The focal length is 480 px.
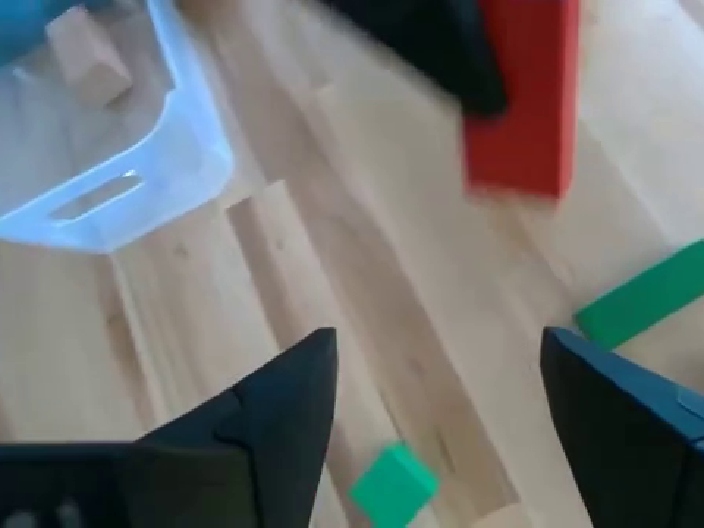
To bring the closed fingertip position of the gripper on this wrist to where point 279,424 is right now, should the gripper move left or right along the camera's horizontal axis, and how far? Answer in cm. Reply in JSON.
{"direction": "left", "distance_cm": 3.2}

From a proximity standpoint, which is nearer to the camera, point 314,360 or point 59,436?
point 314,360

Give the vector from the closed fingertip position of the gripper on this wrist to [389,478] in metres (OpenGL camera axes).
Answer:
(-0.003, -0.084, -0.119)

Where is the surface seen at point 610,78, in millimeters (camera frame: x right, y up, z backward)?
(156, 112, -271)

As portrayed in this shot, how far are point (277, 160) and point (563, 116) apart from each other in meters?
0.238

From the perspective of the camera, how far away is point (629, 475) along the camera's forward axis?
0.225 feet

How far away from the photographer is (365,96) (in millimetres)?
316

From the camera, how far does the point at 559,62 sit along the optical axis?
10.3 centimetres

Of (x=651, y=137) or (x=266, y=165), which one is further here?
(x=266, y=165)

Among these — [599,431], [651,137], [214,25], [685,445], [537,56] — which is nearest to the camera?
[685,445]

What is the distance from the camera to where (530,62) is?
4.21 inches

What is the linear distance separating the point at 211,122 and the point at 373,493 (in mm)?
253

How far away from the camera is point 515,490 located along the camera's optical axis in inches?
9.23

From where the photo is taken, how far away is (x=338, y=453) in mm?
265

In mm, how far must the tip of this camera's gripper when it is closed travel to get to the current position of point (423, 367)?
161

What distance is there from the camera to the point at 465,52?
0.109 meters

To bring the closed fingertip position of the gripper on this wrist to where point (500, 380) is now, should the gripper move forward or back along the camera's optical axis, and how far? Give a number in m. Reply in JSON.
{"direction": "forward", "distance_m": 0.142}

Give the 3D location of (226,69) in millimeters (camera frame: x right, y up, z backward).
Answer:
(-90, 141, -354)

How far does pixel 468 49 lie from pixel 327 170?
206 millimetres

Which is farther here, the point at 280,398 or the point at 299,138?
the point at 299,138

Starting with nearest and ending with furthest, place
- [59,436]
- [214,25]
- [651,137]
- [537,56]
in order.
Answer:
[537,56] → [651,137] → [59,436] → [214,25]

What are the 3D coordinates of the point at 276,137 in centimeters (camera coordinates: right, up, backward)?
(-5.0, 8.6, -32.8)

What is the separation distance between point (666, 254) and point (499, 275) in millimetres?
89

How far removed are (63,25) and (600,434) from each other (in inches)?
16.76

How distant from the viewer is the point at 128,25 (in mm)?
390

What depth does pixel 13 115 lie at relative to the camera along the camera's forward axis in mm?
399

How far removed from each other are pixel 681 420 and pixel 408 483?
184 mm
